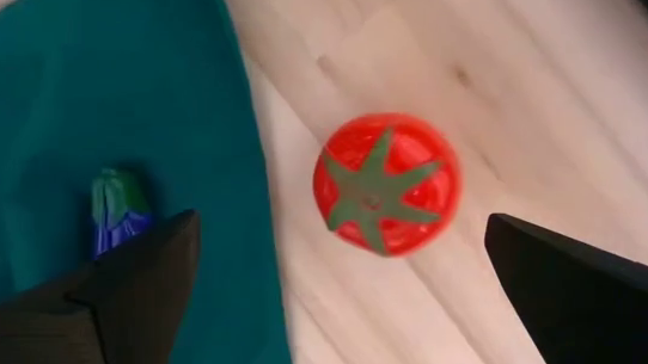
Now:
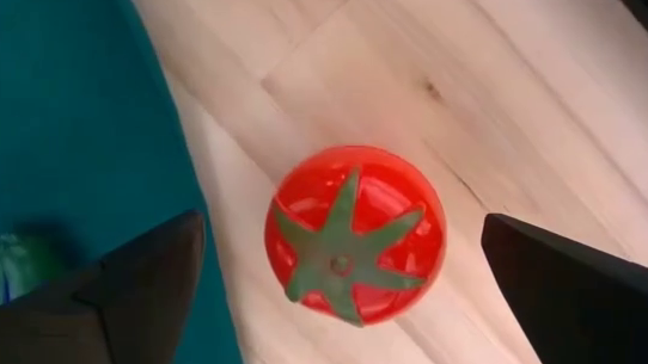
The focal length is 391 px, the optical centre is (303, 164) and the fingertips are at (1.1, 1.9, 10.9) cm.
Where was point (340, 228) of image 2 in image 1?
[375, 170]
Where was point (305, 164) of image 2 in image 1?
[349, 123]
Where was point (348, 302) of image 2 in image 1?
[377, 233]
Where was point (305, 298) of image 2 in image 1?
[341, 229]
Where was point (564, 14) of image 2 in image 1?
[582, 15]
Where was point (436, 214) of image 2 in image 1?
[452, 166]
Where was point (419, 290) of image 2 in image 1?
[433, 228]
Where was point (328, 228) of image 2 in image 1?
[365, 170]
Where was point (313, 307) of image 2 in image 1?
[347, 238]
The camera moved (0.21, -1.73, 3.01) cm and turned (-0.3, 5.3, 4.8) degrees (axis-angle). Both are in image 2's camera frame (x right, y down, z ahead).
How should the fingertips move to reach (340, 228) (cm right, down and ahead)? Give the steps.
Match in image 1: (375, 170)
Lens distortion: small
Without the rotation = (375, 170) rotated by (0.3, -5.3, -4.8) degrees = (338, 163)
Shift in y = 163 - 228 = -65 px
Pixels from centre = 163 - 164 = -1 px
Depth = (focal length * move down - pixels from centre * move ahead) / shift = (391 * (-1.73) - (-1) * 3.01) / (-65) = (-676.43 - (-3.01)) / (-65) = -673.42 / (-65) = 10.4 cm
Right of the camera = (x - centre x) * depth / focal length = (340 - 303) * 10.4 / 391 = 1.0 cm
Down from the camera = (y - centre y) * depth / focal length = (228 - 164) * 10.4 / 391 = 1.7 cm
From the fingertips = (right, down, depth) - fingertips = (1.0, 1.7, 10.4) - (1.1, 1.9, 10.9) = (-0.1, -0.2, -0.5) cm
Between the fingers? yes
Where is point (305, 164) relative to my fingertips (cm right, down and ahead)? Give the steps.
Match in image 1: (349, 123)
Lens distortion: small
Without the rotation = (349, 123) rotated by (0.3, -5.3, -4.8) degrees = (309, 119)
Shift in y = 119 - 164 = -45 px
Pixels from centre = 119 - 164 = -45 px
Depth = (focal length * move down - pixels from centre * move ahead) / shift = (391 * (-1.73) - (-45) * 3.01) / (-45) = (-676.43 - (-135.45)) / (-45) = -540.98 / (-45) = 12.0 cm
Right of the camera = (x - centre x) * depth / focal length = (305 - 303) * 12.0 / 391 = 0.1 cm
Down from the camera = (y - centre y) * depth / focal length = (164 - 164) * 12.0 / 391 = 0.0 cm
From the fingertips = (right, down, depth) - fingertips = (0.1, 0.0, 12.0) - (1.1, 1.9, 10.9) = (-1.0, -1.9, 1.1) cm
Between the fingers? no
